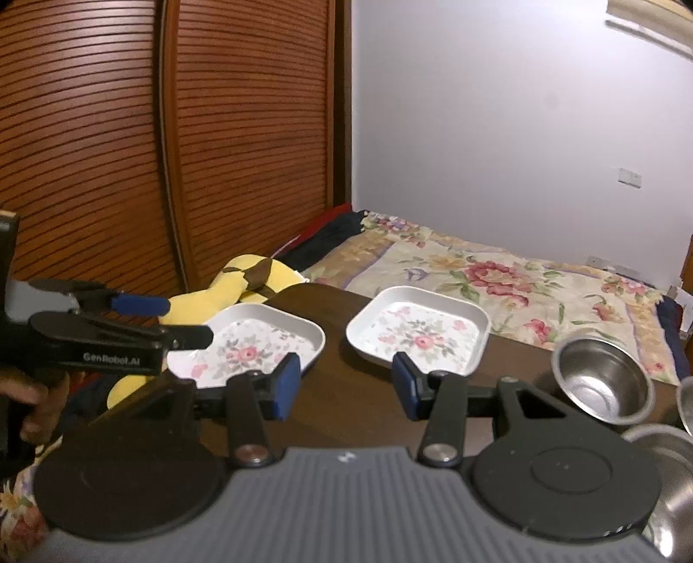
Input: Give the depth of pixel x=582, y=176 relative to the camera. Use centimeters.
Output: Somewhere near 147.1cm.
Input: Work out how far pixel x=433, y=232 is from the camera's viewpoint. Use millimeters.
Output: 1411mm from the camera.
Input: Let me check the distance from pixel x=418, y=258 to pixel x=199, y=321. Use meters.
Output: 0.884m
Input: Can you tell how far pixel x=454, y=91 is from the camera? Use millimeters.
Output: 1666mm.
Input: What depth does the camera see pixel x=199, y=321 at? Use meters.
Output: Maybe 0.489m.
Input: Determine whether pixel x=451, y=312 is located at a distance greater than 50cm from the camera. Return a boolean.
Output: false
